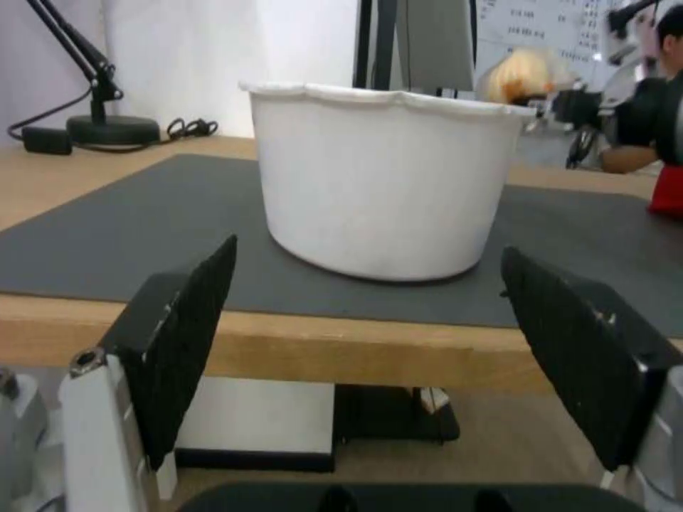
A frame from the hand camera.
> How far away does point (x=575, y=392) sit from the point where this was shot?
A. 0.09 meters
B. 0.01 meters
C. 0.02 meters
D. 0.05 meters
A
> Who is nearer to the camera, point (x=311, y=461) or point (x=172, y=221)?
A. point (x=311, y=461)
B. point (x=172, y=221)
B
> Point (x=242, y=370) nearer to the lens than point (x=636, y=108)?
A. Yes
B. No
A
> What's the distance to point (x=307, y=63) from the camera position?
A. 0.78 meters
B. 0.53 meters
A
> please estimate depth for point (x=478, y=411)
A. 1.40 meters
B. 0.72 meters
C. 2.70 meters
A
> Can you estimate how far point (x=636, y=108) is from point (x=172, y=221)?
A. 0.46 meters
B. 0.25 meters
A
